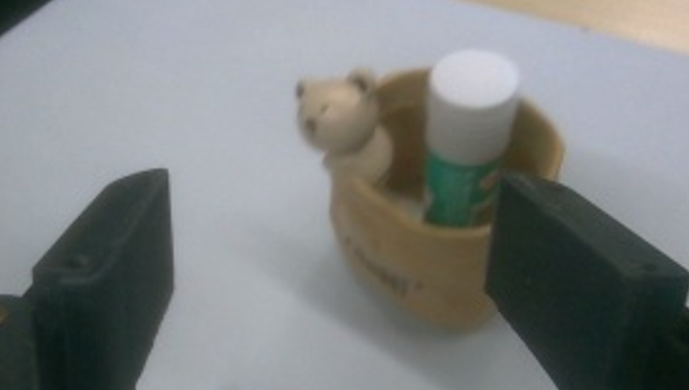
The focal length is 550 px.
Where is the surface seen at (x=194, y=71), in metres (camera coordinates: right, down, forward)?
(-0.101, -0.083, 0.355)

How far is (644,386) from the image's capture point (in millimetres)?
76

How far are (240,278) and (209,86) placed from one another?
0.144m

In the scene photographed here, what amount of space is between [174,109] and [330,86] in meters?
0.189

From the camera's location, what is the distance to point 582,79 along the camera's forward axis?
0.306 m

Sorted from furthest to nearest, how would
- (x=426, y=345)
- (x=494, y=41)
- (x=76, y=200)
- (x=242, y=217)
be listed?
(x=494, y=41)
(x=76, y=200)
(x=242, y=217)
(x=426, y=345)

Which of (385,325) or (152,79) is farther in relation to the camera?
(152,79)

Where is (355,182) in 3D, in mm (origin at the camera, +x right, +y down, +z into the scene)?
(3, -4, 185)

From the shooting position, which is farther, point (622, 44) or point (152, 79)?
point (152, 79)

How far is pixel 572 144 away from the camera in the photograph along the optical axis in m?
0.280

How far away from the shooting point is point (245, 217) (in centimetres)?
27.8

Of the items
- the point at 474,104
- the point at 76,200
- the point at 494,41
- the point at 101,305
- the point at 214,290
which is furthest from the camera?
the point at 494,41

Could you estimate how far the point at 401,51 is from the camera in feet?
1.115

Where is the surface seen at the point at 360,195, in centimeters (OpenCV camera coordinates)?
(0.5, 0.0, 18.4)

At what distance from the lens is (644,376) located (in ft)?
0.247

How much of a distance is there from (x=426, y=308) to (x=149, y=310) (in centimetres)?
14.7

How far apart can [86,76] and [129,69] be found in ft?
0.107

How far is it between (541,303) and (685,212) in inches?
7.85

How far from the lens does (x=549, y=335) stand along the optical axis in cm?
8.7

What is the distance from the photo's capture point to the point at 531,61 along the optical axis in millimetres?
320

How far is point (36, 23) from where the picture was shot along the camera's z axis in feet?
1.378

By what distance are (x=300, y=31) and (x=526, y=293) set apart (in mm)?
307

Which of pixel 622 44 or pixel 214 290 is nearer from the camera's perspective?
pixel 214 290
